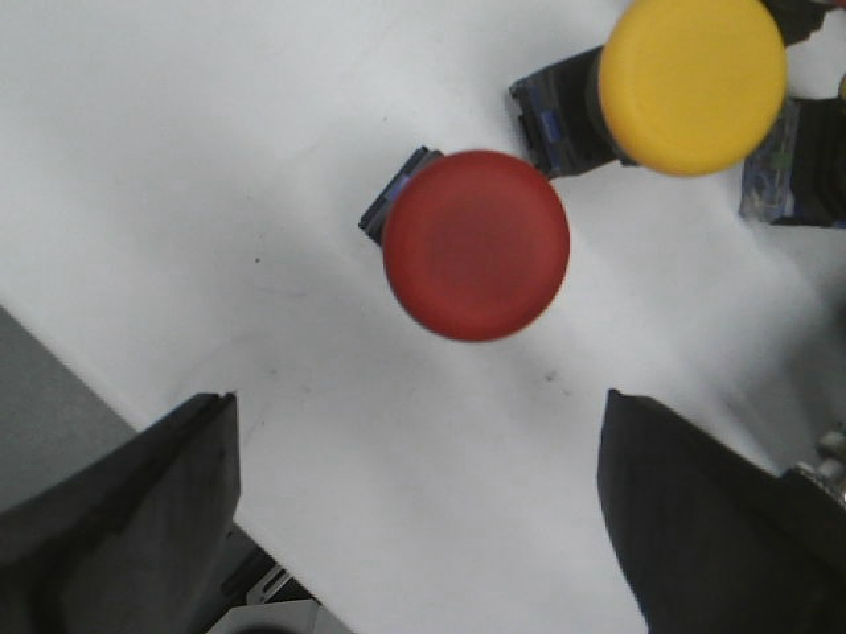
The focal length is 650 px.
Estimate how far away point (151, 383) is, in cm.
20.1
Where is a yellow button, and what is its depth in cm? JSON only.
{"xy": [692, 69], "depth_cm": 12.9}
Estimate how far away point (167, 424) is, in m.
0.100
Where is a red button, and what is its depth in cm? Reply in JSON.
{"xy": [477, 234], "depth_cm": 13.0}
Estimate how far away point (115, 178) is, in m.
0.191
